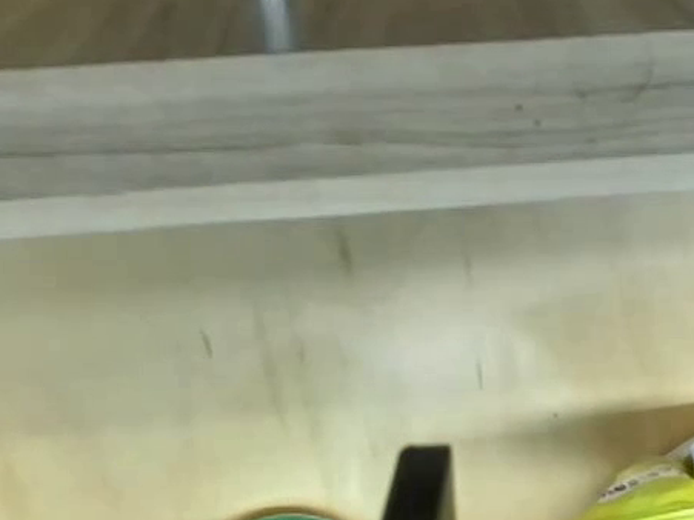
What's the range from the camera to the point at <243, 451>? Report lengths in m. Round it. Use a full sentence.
In camera coordinates, the point at <243, 451> has a depth of 0.35 meters.
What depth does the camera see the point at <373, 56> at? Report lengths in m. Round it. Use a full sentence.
From the lens, the point at <373, 56> is about 0.17 meters away.
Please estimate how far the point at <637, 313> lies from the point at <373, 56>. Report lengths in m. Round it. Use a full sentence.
The segment joining the point at <637, 313> and the point at <373, 56> has a length of 0.18 meters.
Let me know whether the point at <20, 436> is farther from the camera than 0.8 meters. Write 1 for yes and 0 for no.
0
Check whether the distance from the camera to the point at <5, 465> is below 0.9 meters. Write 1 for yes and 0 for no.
1
